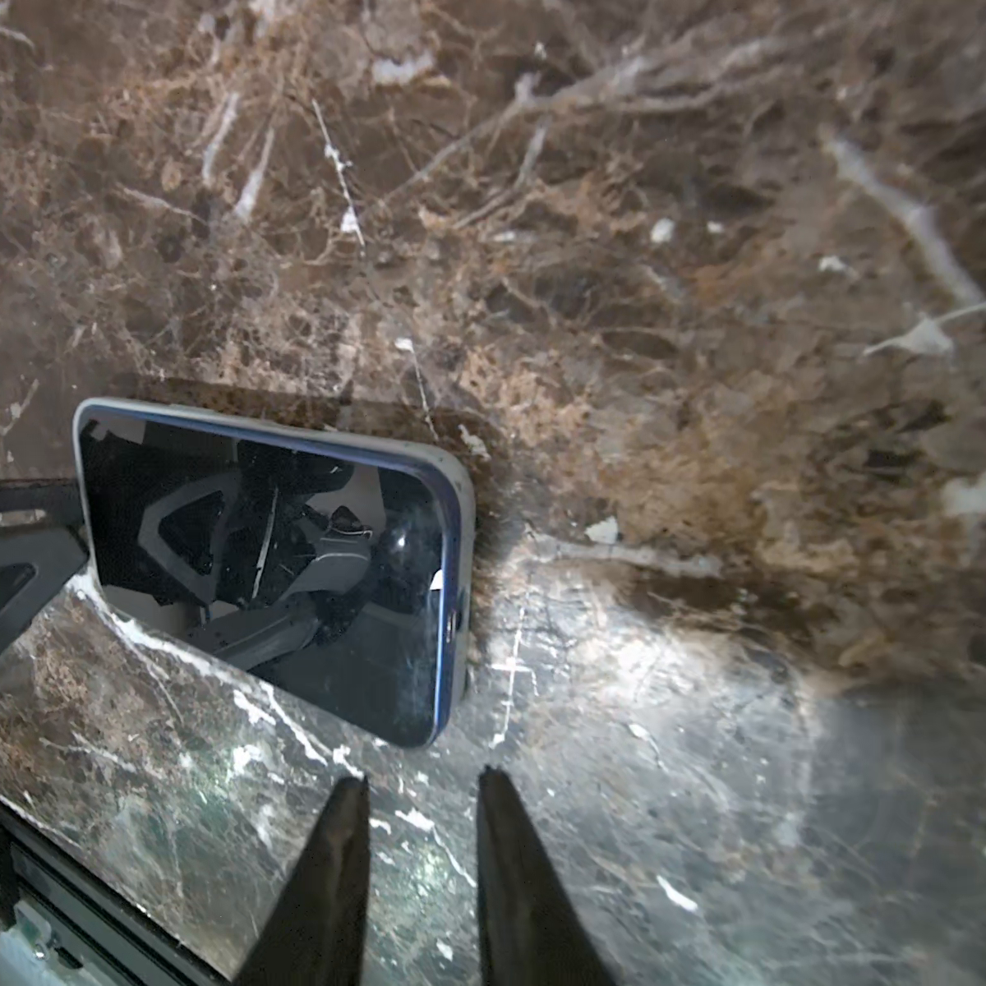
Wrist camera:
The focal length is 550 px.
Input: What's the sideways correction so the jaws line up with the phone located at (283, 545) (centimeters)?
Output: left by 3.7 cm
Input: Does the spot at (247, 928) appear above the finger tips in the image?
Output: no
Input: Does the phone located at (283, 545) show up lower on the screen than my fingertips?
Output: no
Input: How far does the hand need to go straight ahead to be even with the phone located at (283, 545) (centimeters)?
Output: around 6.9 cm
